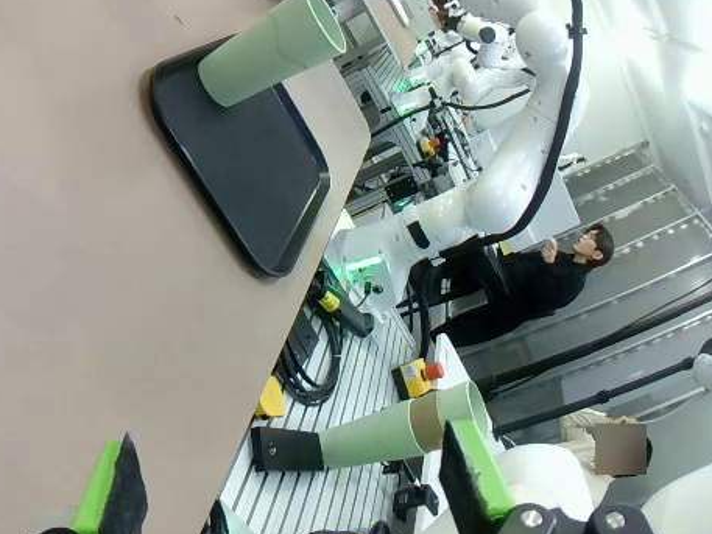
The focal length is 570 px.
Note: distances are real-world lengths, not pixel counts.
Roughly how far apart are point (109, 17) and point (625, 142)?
575.8 centimetres

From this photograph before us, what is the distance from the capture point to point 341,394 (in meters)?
0.967

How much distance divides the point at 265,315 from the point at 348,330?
52.1 centimetres

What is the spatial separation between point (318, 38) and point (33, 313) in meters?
0.386

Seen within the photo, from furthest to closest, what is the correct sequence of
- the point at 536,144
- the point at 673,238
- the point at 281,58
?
the point at 673,238 → the point at 536,144 → the point at 281,58

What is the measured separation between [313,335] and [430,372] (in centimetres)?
39.4

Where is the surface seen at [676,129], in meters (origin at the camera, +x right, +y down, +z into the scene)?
(2.832, -1.155, 4.286)

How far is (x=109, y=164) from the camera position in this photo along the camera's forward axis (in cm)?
42.5

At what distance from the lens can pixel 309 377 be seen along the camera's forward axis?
0.882 meters

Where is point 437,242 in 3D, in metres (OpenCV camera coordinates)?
(0.163, -0.049, 1.125)

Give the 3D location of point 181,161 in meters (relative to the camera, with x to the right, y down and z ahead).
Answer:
(-0.168, -0.102, 0.520)

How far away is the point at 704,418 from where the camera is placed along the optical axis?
2.815m

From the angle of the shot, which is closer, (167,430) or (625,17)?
(167,430)

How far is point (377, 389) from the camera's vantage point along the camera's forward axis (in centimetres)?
110.2

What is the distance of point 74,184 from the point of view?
38.0cm

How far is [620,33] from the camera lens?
456.3 cm

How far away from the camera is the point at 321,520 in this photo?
766mm

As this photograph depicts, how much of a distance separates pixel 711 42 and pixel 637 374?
2302 millimetres

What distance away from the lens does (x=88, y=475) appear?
0.304 m

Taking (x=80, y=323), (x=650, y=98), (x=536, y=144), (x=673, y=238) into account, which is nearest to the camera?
(x=80, y=323)

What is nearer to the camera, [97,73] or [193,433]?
[193,433]

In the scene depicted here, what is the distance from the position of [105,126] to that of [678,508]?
1.798 feet

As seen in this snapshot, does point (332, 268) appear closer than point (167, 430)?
No
